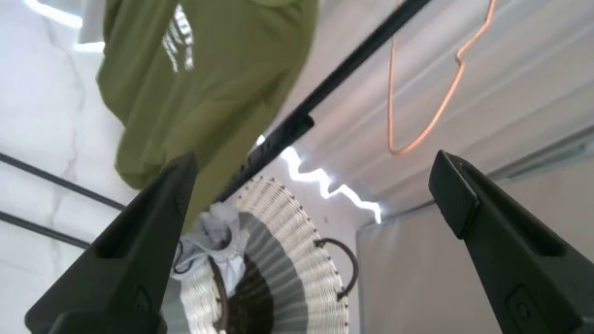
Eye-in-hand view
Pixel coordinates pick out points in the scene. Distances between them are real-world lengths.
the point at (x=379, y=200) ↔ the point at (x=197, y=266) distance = 128.2 cm
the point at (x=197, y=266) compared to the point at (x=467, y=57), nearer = the point at (x=197, y=266)
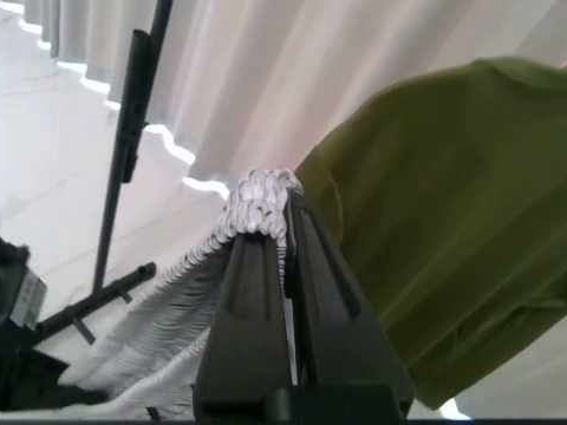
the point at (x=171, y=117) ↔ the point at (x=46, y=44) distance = 77.6 cm
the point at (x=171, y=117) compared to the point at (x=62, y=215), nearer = the point at (x=62, y=215)
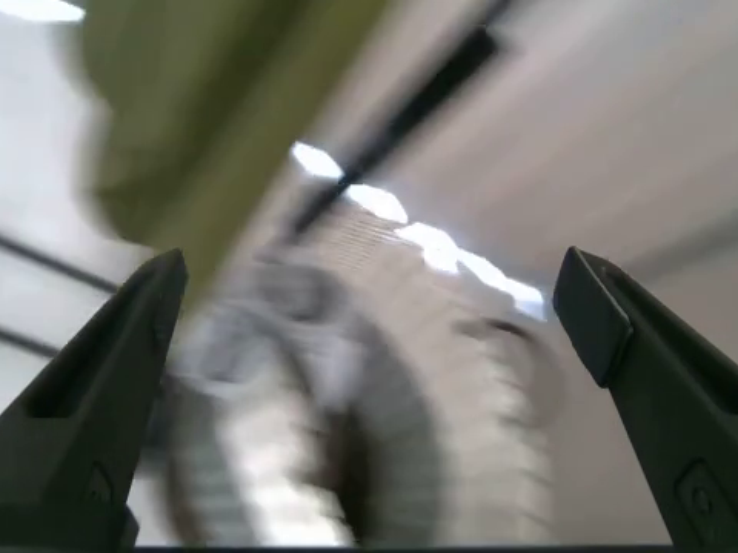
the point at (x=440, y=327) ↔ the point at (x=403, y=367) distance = 10.9 cm
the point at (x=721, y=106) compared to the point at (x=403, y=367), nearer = the point at (x=403, y=367)
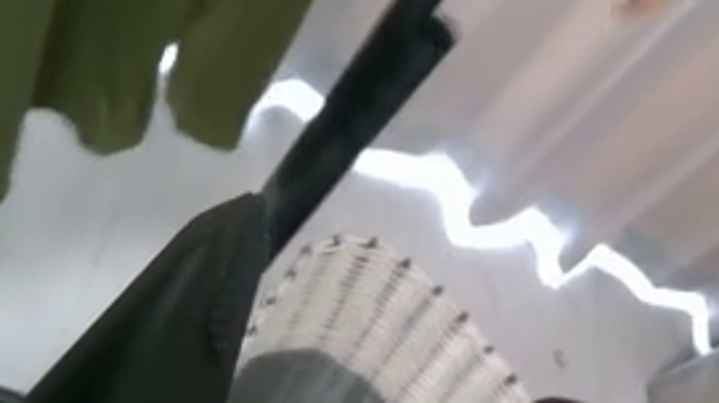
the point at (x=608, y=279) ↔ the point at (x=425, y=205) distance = 41.3 cm
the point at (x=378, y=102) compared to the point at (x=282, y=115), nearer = the point at (x=378, y=102)
